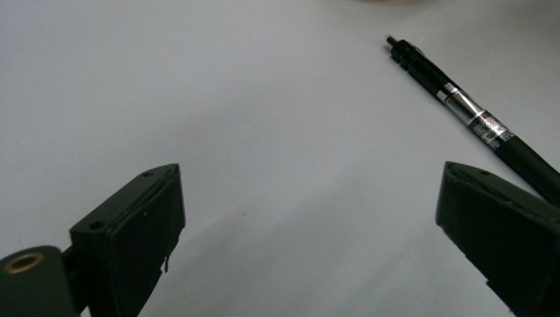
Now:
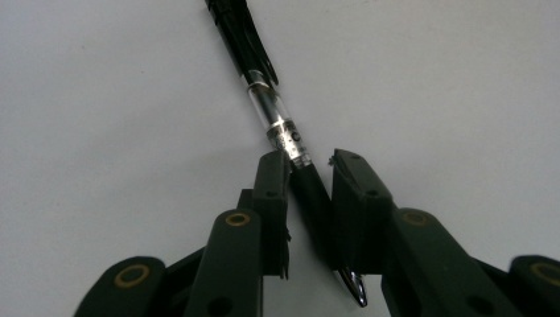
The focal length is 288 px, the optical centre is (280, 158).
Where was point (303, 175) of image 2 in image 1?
[512, 144]
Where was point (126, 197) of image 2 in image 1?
[382, 171]
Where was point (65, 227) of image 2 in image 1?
[344, 195]
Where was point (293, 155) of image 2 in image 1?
[499, 132]
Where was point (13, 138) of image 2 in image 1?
[287, 136]
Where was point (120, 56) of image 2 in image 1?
[344, 85]
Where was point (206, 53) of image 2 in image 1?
[400, 82]
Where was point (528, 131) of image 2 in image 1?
out of view
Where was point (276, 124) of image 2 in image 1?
[477, 116]
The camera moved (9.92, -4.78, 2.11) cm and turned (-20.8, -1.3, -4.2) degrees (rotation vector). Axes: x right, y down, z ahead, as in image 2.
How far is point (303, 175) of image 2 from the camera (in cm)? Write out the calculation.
Match in image 1: (512, 144)
Lens distortion: small
Corrected for the turn = (512, 144) rotated by (20.8, 1.3, 4.2) degrees = (546, 51)
Parallax in x = 546 - 303 = 243 px
Pixels from centre = 546 - 280 = 266 px
Depth = (focal length · move right - pixels from centre · move ahead) / parallax = (288 · 9.92 - 266 · 2.11) / 243 = (2856.96 - 561.26) / 243 = 2295.7 / 243 = 9.4 cm
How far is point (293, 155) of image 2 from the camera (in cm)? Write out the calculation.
Match in image 1: (499, 132)
Lens distortion: small
Corrected for the turn = (499, 132) rotated by (20.8, 1.3, 4.2) degrees = (537, 36)
Parallax in x = 537 - 293 = 244 px
Pixels from centre = 537 - 280 = 257 px
Depth = (focal length · move right - pixels from centre · move ahead) / parallax = (288 · 9.92 - 257 · 2.11) / 244 = (2856.96 - 542.27) / 244 = 2314.69 / 244 = 9.5 cm
